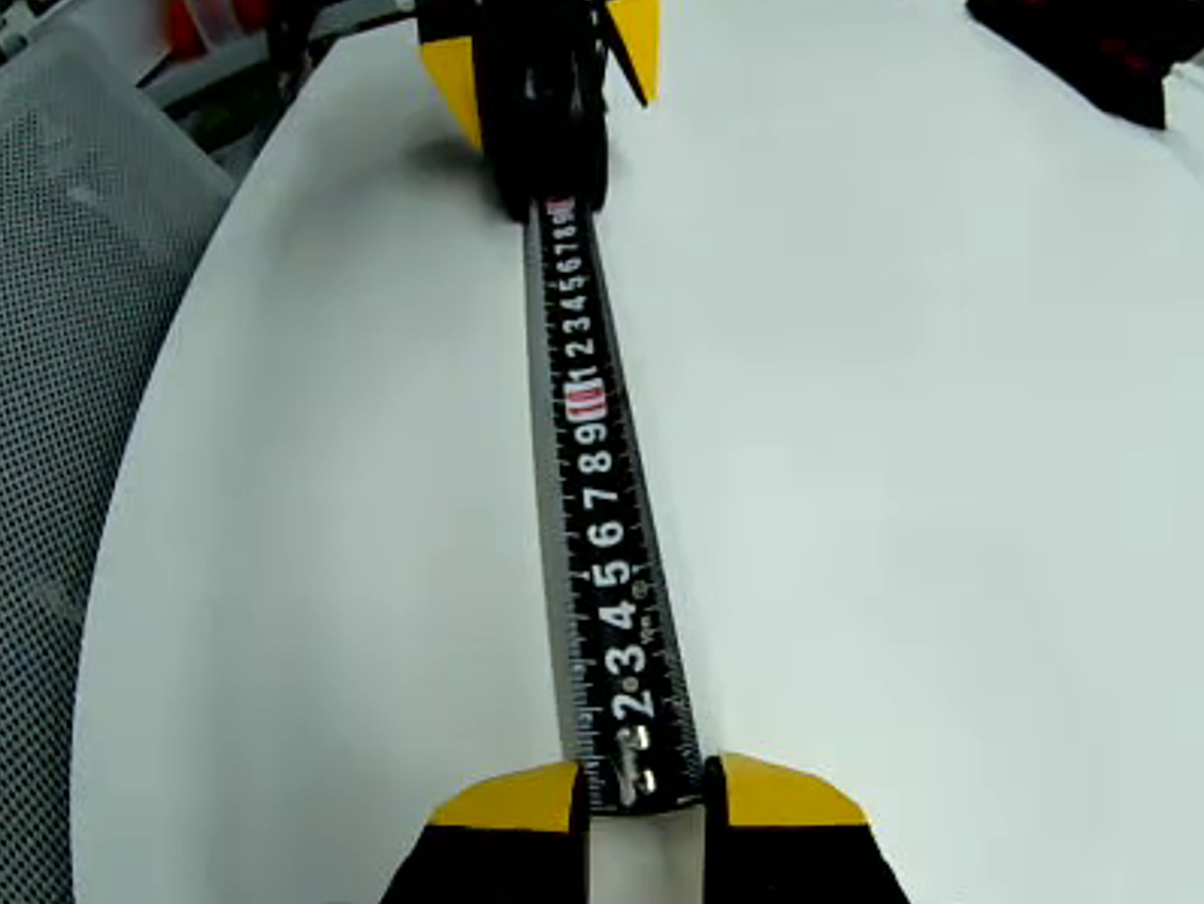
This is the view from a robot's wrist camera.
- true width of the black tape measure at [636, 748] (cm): 2.4
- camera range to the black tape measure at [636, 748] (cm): 11.7
